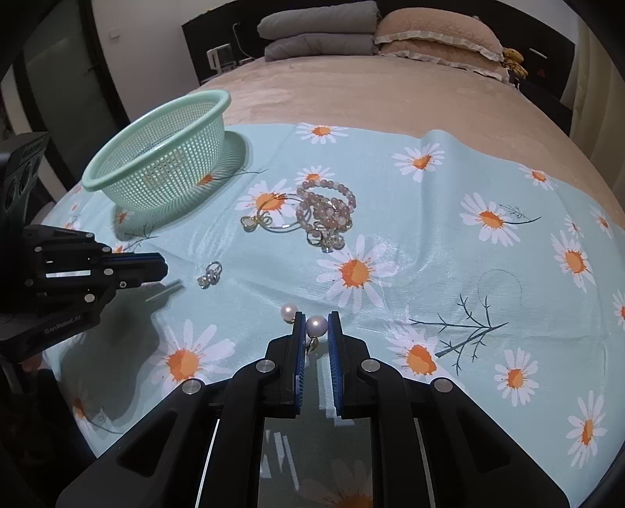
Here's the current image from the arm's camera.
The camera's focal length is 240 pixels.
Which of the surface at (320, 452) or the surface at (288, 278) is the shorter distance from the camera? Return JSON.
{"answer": "surface at (320, 452)"}
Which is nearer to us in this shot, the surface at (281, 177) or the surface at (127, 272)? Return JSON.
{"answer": "surface at (127, 272)"}
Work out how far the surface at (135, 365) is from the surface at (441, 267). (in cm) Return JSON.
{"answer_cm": 23.1}
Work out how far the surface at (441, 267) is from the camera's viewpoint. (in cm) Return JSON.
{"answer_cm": 14.7}
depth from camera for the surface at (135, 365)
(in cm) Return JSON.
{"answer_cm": 12.9}
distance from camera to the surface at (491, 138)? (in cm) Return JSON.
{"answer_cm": 24.7}
